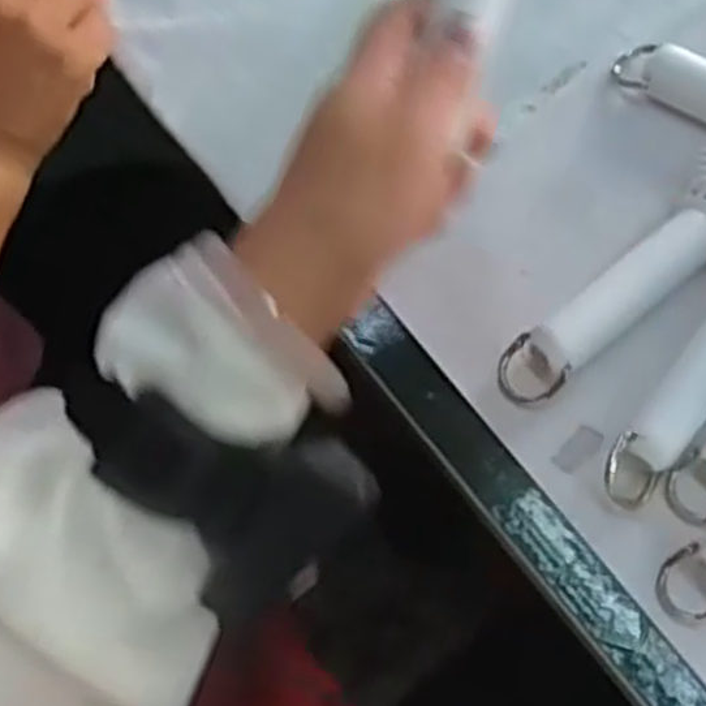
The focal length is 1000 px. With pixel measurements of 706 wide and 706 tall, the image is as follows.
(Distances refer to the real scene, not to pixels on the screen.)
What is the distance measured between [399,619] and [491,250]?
2.268ft

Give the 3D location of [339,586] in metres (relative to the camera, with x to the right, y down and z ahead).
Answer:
(-0.013, 0.259, 1.088)

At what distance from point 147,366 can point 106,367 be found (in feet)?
0.045

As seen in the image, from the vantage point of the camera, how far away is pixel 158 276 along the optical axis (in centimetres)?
34.1

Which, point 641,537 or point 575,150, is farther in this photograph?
point 575,150

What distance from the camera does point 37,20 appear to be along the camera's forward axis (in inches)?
19.45

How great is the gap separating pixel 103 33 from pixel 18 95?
0.060 metres

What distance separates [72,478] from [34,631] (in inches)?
1.89

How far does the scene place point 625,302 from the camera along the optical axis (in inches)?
16.52

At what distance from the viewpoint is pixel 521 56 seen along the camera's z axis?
0.504 m

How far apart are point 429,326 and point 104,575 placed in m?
0.181

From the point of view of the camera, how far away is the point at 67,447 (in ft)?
1.089

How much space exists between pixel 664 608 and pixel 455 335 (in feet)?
0.487

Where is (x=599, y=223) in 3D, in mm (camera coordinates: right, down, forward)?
(116, -60, 461)

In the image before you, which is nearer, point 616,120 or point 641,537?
point 641,537

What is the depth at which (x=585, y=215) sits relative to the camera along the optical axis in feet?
1.523

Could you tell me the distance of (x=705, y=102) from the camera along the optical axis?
0.459 m

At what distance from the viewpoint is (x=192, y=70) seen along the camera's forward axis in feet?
1.771

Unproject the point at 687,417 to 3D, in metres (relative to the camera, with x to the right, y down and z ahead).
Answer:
(0.135, 0.026, 0.388)

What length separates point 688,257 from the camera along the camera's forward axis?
42.1 cm
